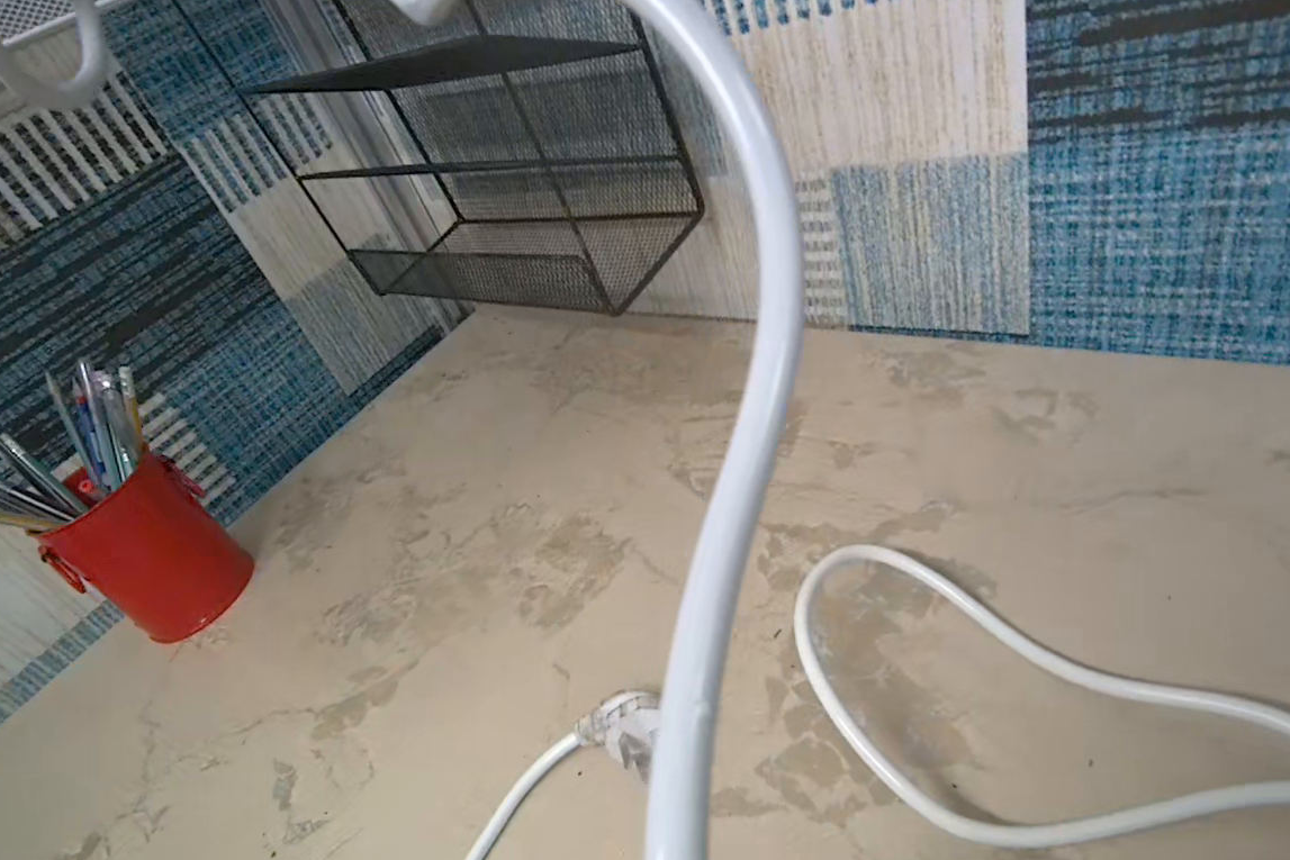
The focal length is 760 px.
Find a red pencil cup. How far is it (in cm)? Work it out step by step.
Position in the image: (151, 550)
Edges: (102, 499), (199, 630)
Size in the image = √((199 − 102)² + (630 − 499)²) = 163 px
Real size ≈ 11.3 cm
Depth = focal length × real size / size in the image = 760 × 11.3 / 163 = 52.7 cm
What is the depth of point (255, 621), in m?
0.576
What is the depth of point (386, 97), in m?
0.705
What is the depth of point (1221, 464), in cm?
37.3
